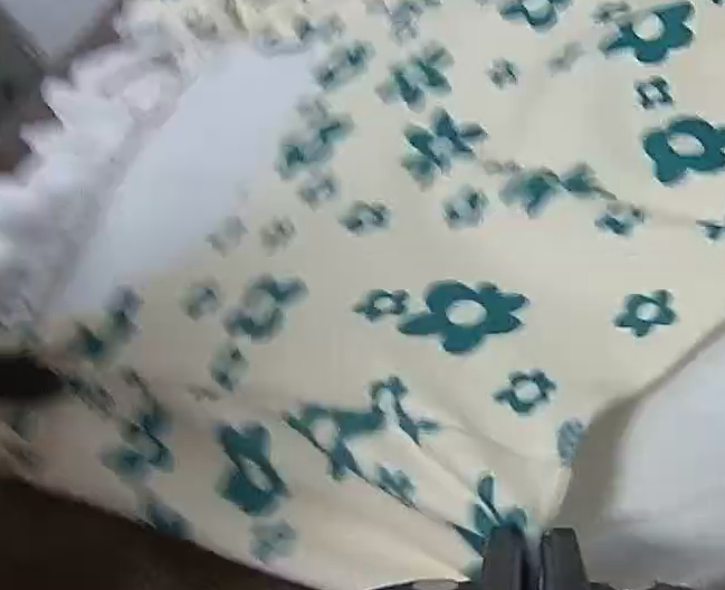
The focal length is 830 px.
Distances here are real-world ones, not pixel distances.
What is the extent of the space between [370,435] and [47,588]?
144mm

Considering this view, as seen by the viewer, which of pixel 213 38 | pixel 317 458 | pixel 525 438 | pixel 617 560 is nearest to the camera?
pixel 617 560

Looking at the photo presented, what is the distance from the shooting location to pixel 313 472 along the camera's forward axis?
230mm

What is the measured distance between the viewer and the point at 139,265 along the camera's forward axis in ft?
1.170

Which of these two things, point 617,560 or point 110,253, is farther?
point 110,253

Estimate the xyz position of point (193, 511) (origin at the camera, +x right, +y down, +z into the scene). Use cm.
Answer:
(-5.4, 6.5, 24.9)

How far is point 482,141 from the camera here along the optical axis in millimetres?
280

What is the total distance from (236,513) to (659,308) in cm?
13.4

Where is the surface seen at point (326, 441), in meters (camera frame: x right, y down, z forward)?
(-0.010, 0.041, 0.231)

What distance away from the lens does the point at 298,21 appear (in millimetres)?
414

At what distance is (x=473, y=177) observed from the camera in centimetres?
27.0

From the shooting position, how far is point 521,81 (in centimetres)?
29.4

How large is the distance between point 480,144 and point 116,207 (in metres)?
0.206

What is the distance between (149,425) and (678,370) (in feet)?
0.583

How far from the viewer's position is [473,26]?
32.9 centimetres

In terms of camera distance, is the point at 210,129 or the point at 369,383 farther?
the point at 210,129

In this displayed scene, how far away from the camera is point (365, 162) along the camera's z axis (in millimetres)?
307

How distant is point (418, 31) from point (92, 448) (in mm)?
214

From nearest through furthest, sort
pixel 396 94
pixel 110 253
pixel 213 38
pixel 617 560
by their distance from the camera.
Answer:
pixel 617 560 → pixel 396 94 → pixel 110 253 → pixel 213 38

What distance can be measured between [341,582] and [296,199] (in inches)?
6.11

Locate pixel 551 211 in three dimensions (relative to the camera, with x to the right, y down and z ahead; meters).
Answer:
(0.055, -0.025, 0.239)

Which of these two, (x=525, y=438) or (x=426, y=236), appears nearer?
(x=525, y=438)

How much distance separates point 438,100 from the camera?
311 millimetres
